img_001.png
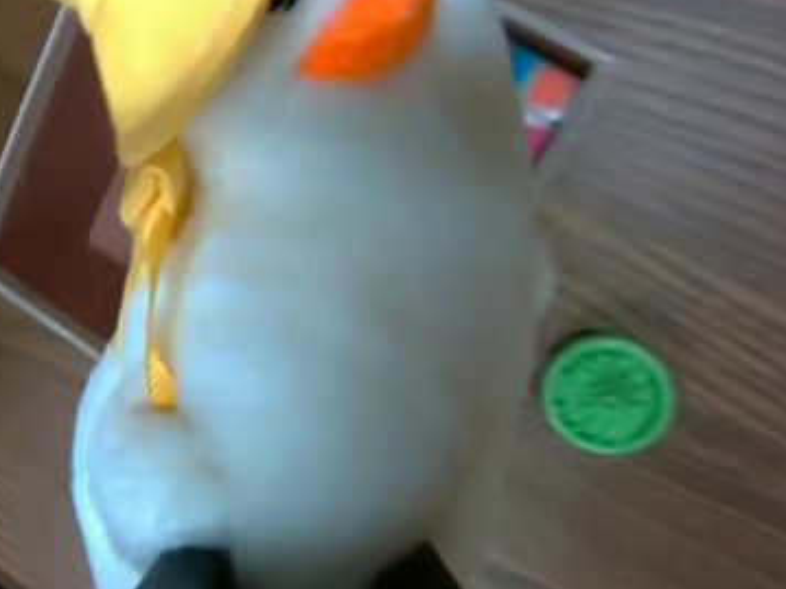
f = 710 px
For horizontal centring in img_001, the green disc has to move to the left.
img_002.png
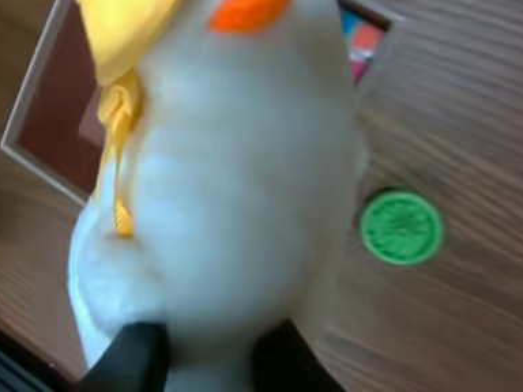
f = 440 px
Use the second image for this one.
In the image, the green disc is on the right.
